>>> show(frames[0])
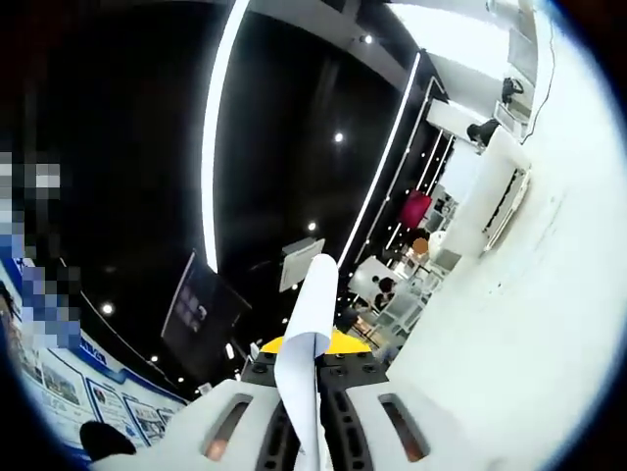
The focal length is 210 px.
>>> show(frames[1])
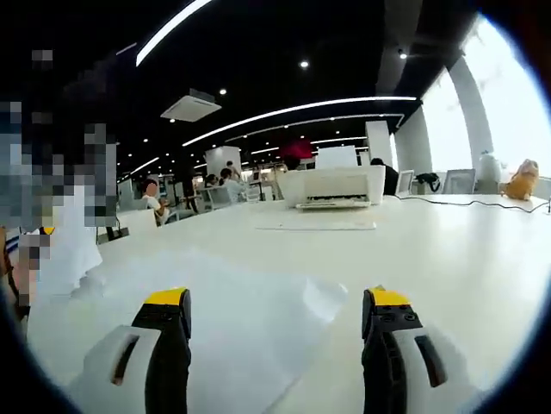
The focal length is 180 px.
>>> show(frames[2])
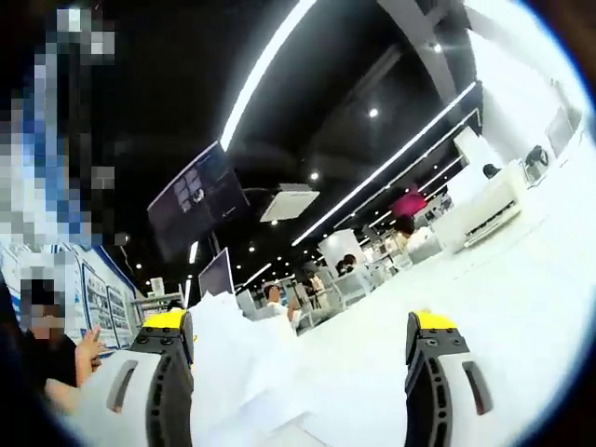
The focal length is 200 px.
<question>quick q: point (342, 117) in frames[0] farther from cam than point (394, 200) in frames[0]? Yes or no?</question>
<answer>no</answer>
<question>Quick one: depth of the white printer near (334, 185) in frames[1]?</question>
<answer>67 cm</answer>
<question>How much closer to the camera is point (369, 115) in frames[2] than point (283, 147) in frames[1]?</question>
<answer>71 cm</answer>
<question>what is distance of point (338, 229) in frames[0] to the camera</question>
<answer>419 cm</answer>
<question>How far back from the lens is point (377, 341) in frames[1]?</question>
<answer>5 cm</answer>
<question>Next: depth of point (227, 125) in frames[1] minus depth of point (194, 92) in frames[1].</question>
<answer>177 cm</answer>
